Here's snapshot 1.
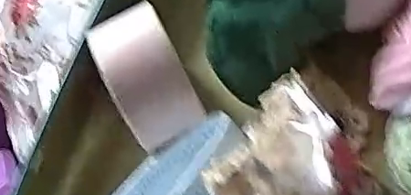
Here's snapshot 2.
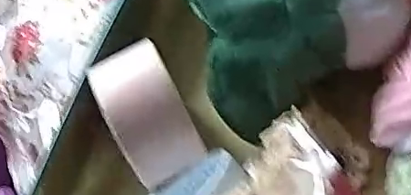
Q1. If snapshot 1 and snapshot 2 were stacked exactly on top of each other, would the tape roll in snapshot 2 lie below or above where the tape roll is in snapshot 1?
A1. below

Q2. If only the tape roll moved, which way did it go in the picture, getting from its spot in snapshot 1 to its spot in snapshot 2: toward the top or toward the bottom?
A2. toward the bottom

